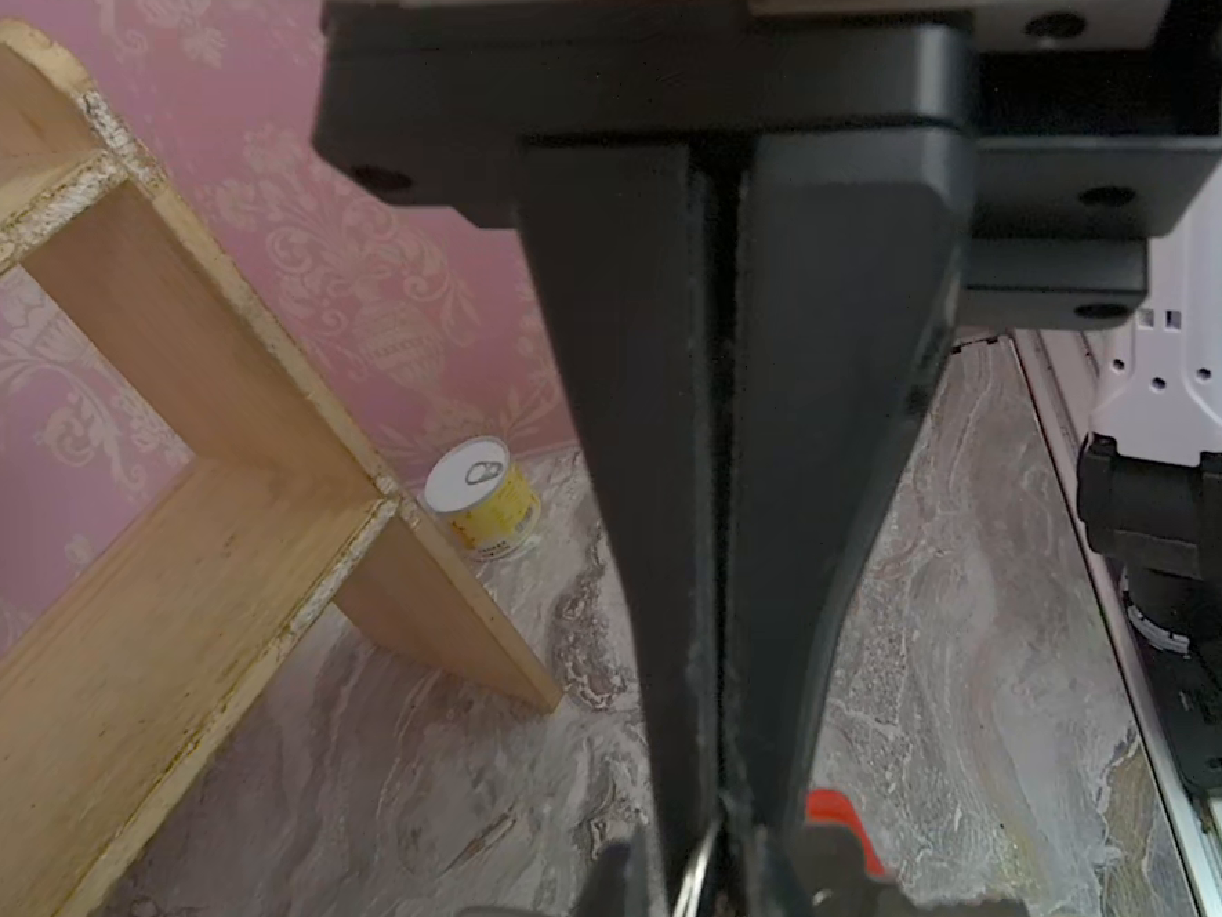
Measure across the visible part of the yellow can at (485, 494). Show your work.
True span ~ 9.7 cm
Edge pixels: (445, 454), (530, 539)
Span in the image = sqrt((530 - 445)**2 + (539 - 454)**2) = 120 px
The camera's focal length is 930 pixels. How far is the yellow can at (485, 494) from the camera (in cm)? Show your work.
Distance from the camera = focal length * true span / span in the image = 930 * 9.7 / 120 = 75.2 cm
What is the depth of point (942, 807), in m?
0.50
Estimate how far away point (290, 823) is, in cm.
65.5
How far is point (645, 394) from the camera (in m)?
0.10
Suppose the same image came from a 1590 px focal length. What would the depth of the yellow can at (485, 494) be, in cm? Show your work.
Distance from the camera = focal length * true span / span in the image = 1590 * 9.7 / 120 = 128.5 cm
